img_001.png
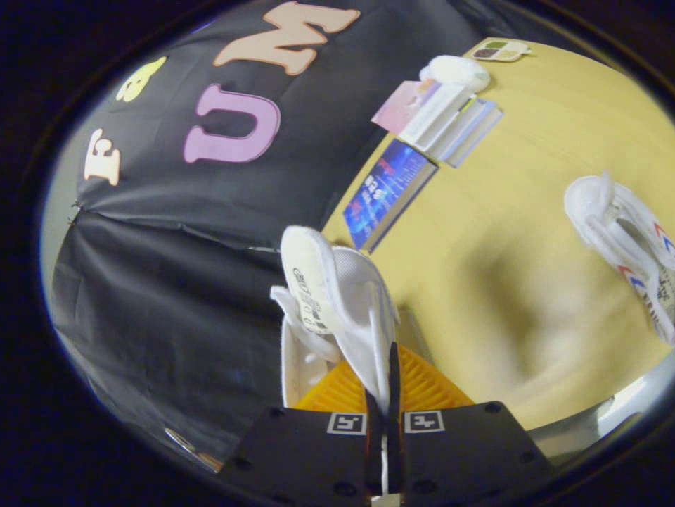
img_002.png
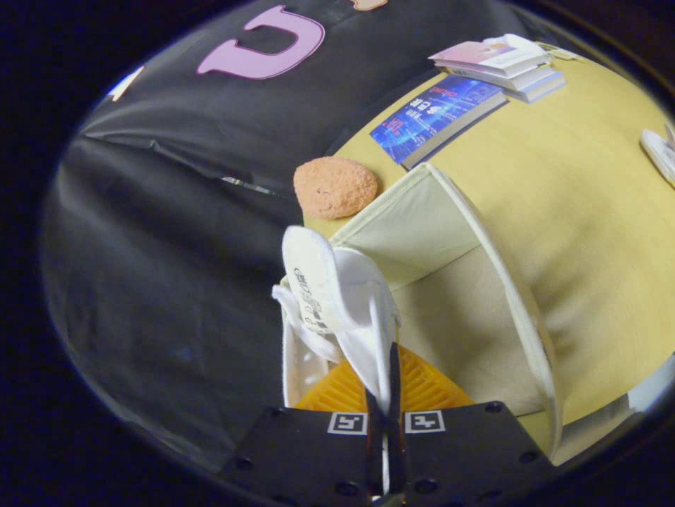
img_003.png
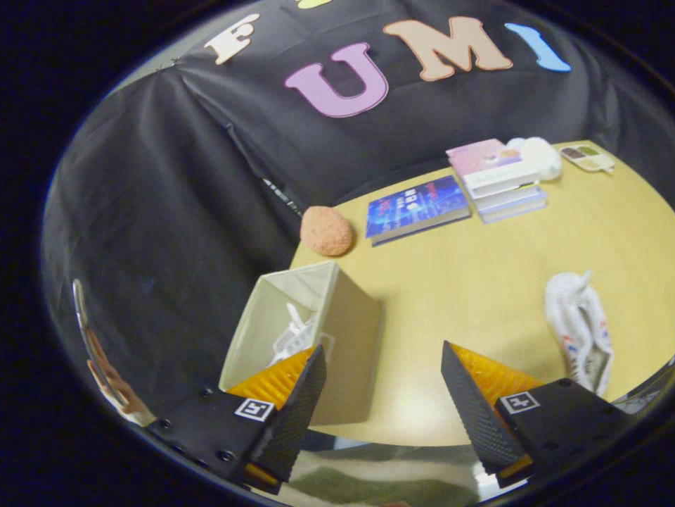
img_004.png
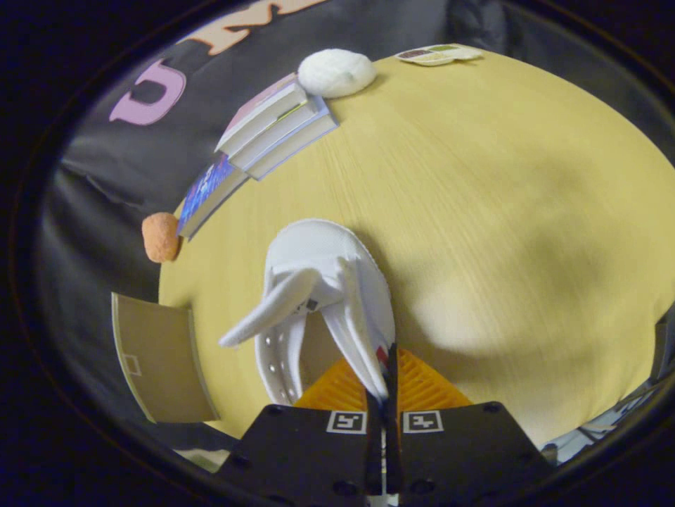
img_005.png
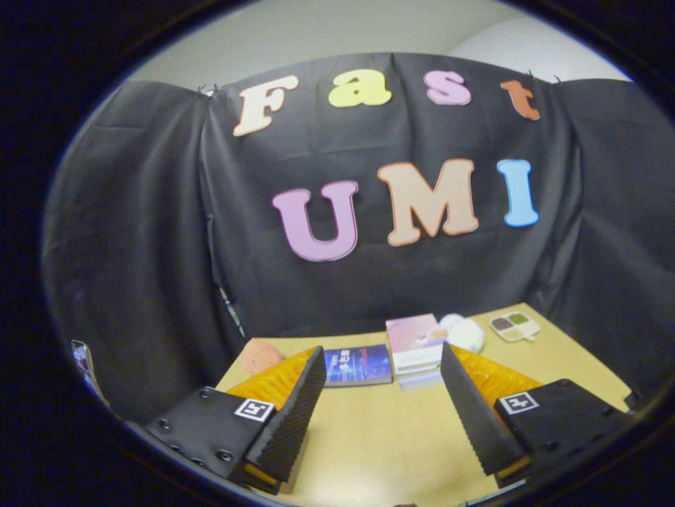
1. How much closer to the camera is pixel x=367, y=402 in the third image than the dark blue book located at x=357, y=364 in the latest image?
28.0 cm.
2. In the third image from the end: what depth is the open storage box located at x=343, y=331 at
32.0 cm.
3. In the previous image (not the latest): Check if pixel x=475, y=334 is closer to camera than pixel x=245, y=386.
Yes.
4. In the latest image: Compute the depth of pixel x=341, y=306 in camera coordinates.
89.9 cm.
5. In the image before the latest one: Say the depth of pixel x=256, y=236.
31.0 cm.
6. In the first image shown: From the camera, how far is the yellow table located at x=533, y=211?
22.2 cm.
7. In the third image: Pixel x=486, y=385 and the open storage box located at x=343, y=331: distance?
26.4 cm.
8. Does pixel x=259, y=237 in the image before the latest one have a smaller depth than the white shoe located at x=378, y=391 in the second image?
No.
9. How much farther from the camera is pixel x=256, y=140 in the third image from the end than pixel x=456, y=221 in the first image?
43.1 cm.
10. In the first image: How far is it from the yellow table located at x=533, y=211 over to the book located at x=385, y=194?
30.2 cm.
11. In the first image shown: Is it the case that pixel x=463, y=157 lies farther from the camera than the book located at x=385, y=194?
No.
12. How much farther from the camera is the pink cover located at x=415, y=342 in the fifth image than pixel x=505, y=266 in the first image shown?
30.9 cm.
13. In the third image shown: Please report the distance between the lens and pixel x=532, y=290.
27.3 cm.
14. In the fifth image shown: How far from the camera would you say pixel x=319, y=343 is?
79.3 cm.
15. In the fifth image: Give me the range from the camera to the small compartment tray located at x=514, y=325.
56.6 cm.
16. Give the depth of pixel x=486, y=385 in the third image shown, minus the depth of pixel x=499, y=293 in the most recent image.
-69.6 cm.
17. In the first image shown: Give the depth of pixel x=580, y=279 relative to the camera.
14.9 cm.
